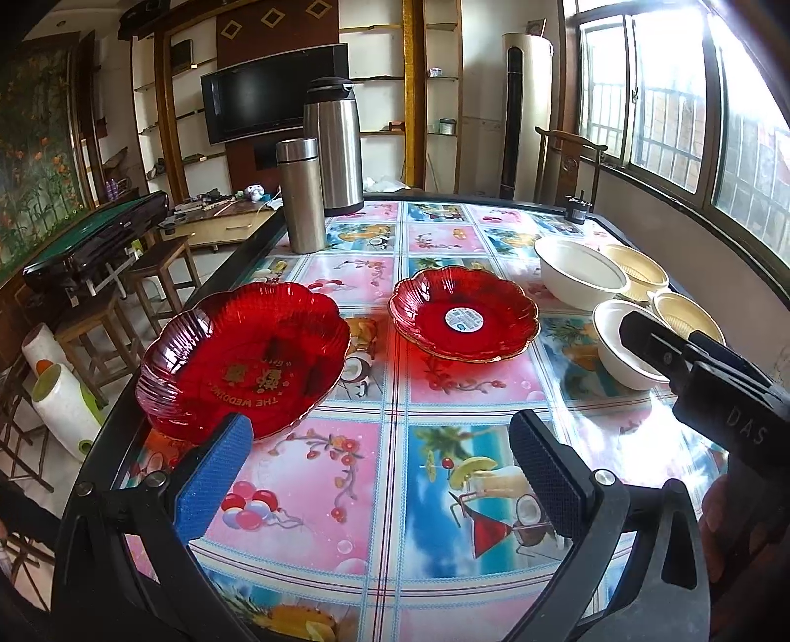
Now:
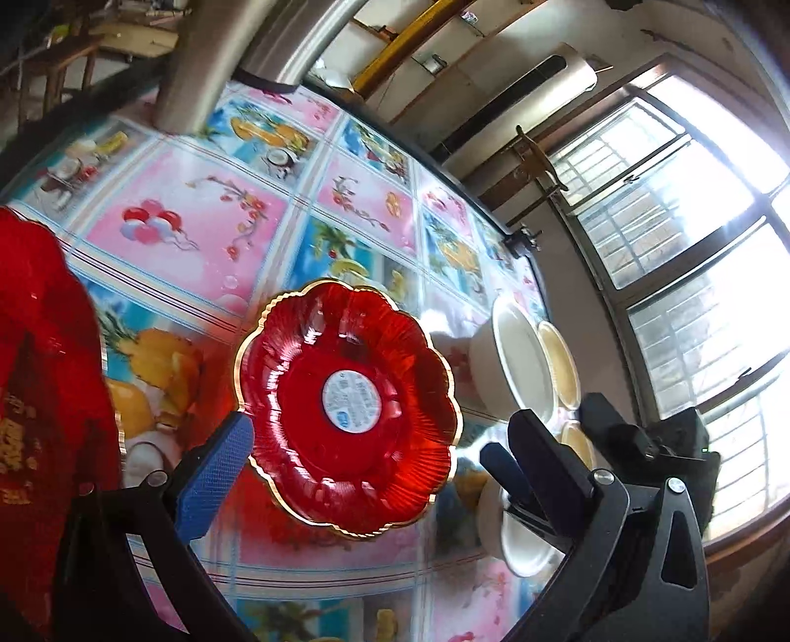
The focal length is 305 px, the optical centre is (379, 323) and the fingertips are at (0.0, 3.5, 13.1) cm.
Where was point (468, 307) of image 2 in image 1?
[537, 262]
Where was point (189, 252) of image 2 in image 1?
[351, 289]
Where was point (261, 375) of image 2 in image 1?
[405, 315]
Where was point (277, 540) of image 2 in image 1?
[433, 388]
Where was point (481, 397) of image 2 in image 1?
[566, 302]
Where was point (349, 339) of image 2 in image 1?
[450, 291]
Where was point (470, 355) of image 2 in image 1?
[544, 283]
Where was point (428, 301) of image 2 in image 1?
[502, 269]
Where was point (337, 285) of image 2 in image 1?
[431, 269]
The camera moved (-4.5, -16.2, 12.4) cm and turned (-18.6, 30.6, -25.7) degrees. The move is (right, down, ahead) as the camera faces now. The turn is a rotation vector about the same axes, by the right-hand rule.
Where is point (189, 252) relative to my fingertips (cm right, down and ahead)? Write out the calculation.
In image 1: (351, 289)
Lens distortion: too large to triangulate
Estimated depth ~ 16.9 cm
Right of the camera ~ -12.6 cm
Down from the camera ~ -4.7 cm
From the fingertips = (right, down, depth) - fingertips = (-12.6, -4.7, 16.9) - (0.0, 3.5, 13.1) = (-12.6, -8.2, 3.8) cm
If I closed now, would that point be between the fingertips? no
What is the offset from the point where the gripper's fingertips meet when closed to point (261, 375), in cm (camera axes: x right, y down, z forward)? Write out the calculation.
In image 1: (405, 315)
Lens distortion: small
Without the rotation = (405, 315) rotated by (18.6, -30.6, 25.7) degrees = (260, 180)
Shift in y = 180 - 375 = -195 px
Pixels from centre = 180 - 323 = -143 px
Depth = (focal length * move down - pixels from centre * move ahead) / shift = (305 * (-16.2) - (-143) * 12.4) / (-195) = (-4941 - (-1773.2)) / (-195) = -3167.8 / (-195) = 16.2 cm
Right of the camera ~ -6.7 cm
Down from the camera ~ 3.0 cm
From the fingertips = (right, down, depth) - fingertips = (-6.7, 3.0, 16.2) - (0.0, 3.5, 13.1) = (-6.7, -0.5, 3.1) cm
If I closed now, would that point be between the fingertips? no
